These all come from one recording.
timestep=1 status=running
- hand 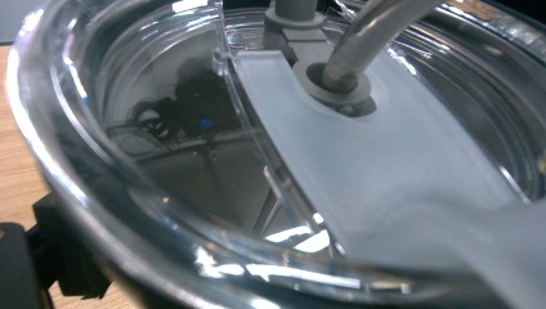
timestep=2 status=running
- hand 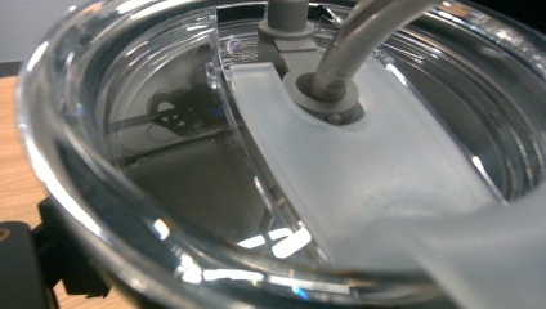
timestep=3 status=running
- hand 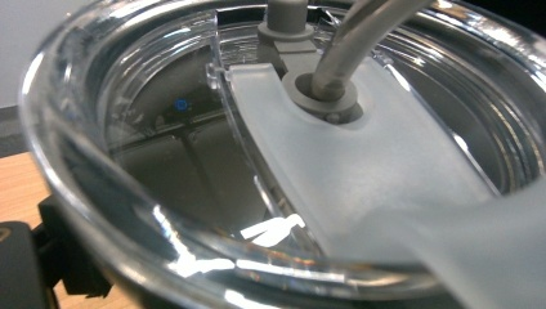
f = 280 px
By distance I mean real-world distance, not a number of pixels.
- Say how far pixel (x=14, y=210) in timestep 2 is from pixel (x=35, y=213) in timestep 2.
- Approximately 1.7 cm.
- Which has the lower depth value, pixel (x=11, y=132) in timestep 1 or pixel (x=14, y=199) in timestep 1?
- The nearer one is pixel (x=14, y=199) in timestep 1.
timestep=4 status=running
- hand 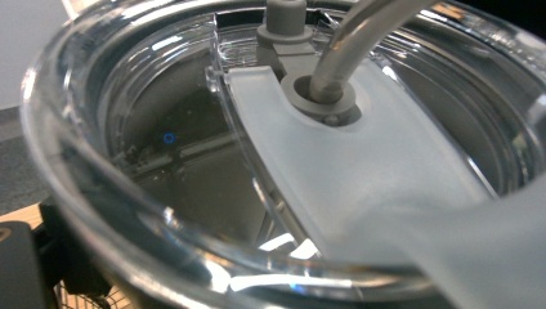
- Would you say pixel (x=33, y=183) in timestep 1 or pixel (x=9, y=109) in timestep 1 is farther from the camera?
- Pixel (x=9, y=109) in timestep 1, by depth.
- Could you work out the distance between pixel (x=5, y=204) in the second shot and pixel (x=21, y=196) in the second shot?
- 1.1 cm or so.
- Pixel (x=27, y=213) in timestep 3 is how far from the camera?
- 31.3 cm, roughly.
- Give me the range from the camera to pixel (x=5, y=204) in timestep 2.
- It's roughly 23.2 cm from the lens.
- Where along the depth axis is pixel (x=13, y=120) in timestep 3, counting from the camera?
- Roughly 143.4 cm.
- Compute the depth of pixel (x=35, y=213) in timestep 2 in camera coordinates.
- Looks like 22.9 cm.
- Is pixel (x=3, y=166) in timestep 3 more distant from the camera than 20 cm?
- yes
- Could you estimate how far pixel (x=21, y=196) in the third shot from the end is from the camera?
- About 23.9 cm.
